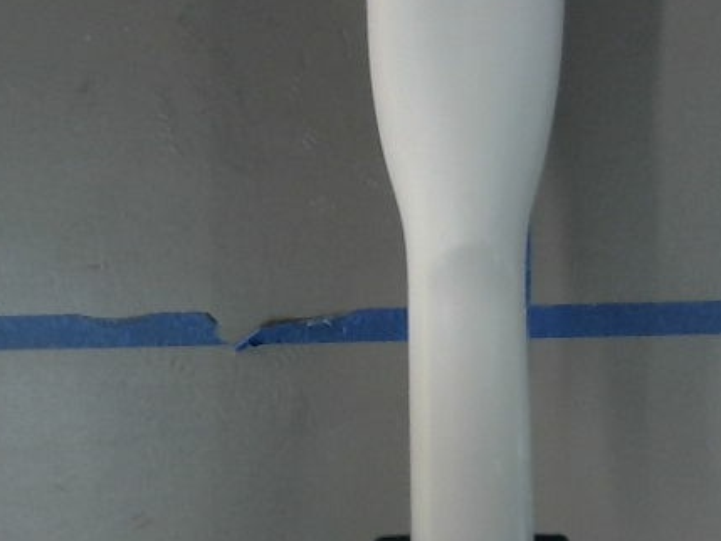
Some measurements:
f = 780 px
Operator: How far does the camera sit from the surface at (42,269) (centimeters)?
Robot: About 22.1 centimeters
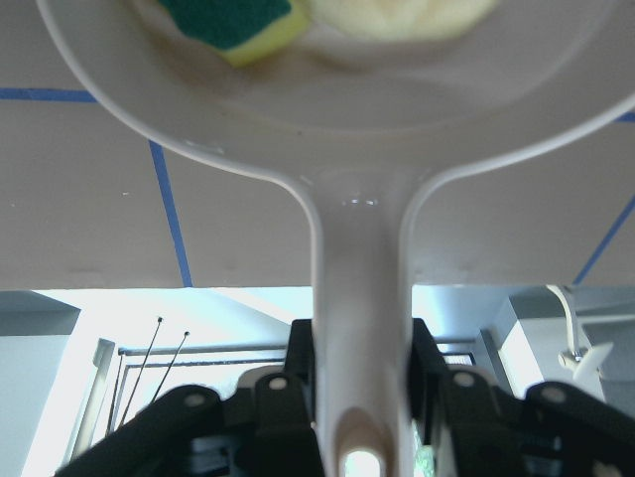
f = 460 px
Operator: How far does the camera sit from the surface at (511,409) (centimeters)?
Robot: About 10.6 centimeters
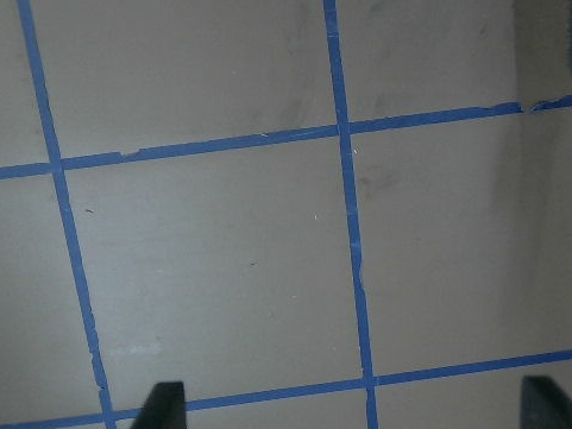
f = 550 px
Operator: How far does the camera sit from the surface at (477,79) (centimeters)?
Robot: About 45.3 centimeters
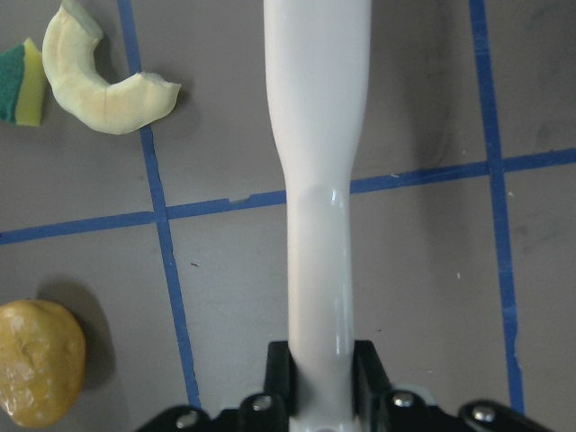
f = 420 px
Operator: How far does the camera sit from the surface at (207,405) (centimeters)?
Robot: About 33.4 centimeters
